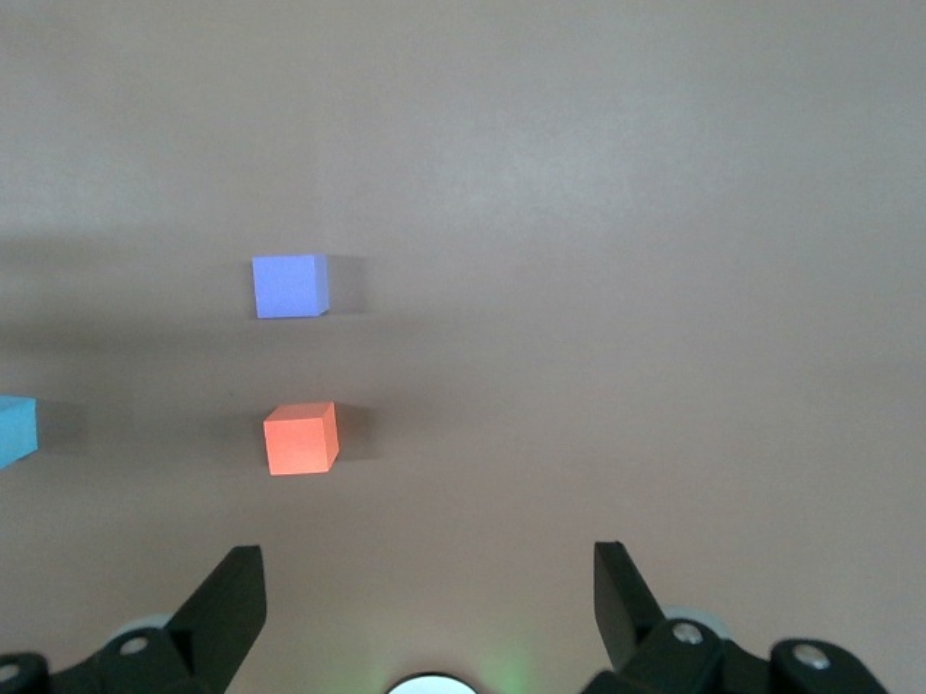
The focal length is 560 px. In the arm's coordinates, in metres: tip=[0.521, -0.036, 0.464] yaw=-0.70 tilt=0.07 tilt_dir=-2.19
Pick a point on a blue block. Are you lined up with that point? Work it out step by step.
Blue block: pixel (291, 282)
Where the gripper would land: (449, 324)
Gap right in the picture ≈ -0.154 m
Gap up in the picture ≈ 0.052 m
Picture right, in the arm's axes = (cos(yaw), sin(yaw)) = (cos(-0.70), sin(-0.70)) = (0.765, -0.644)
Picture up, in the arm's axes = (-sin(yaw), cos(yaw)) = (0.644, 0.765)
Move = gap right · picture right + gap up · picture up = -0.154 · (0.765, -0.644) + 0.052 · (0.644, 0.765) = (-0.084, 0.139) m
Goal = tip + move = (0.521, -0.036) + (-0.084, 0.139) = (0.437, 0.103) m
Length of the move = √((-0.084)² + 0.139²) = 0.162 m
Lined up (within 0.02 m)? 0.162 ≥ 0.02, so no
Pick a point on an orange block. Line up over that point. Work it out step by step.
Orange block: pixel (300, 433)
Where the gripper would land: (449, 324)
Gap right in the picture ≈ -0.156 m
Gap up in the picture ≈ -0.104 m
Picture right, in the arm's axes = (cos(yaw), sin(yaw)) = (cos(-0.70), sin(-0.70)) = (0.765, -0.644)
Picture up, in the arm's axes = (-sin(yaw), cos(yaw)) = (0.644, 0.765)
Move = gap right · picture right + gap up · picture up = -0.156 · (0.765, -0.644) + (-0.104) · (0.644, 0.765) = (-0.186, 0.021) m
Goal = tip + move = (0.521, -0.036) + (-0.186, 0.021) = (0.335, -0.015) m
Length of the move = √((-0.186)² + 0.021²) = 0.187 m
Lined up before the move (within 0.02 m)? 0.187 ≥ 0.02, so no
